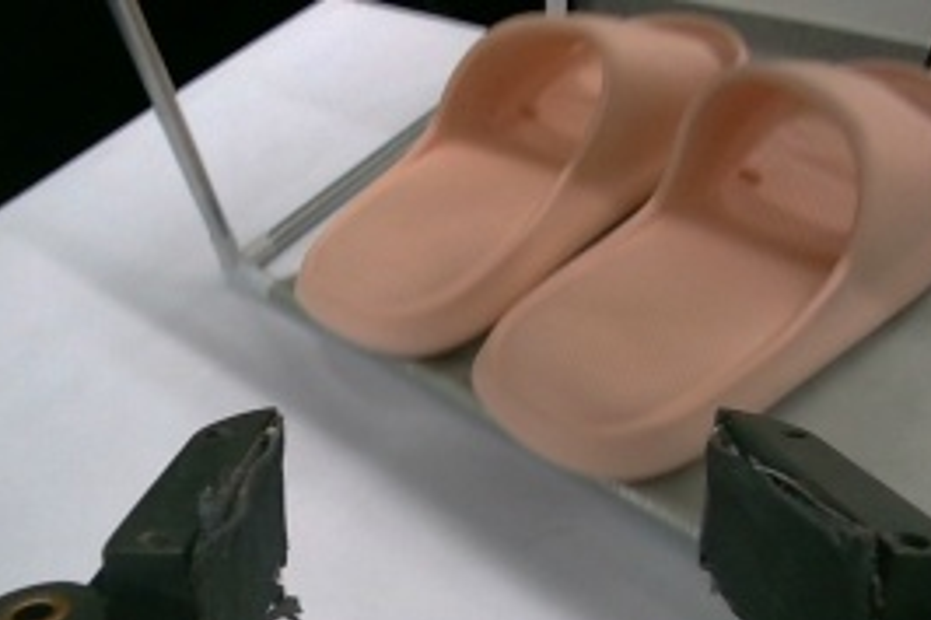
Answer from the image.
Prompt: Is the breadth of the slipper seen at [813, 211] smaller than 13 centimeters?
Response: yes

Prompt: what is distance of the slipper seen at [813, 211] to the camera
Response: approximately 0.313 meters

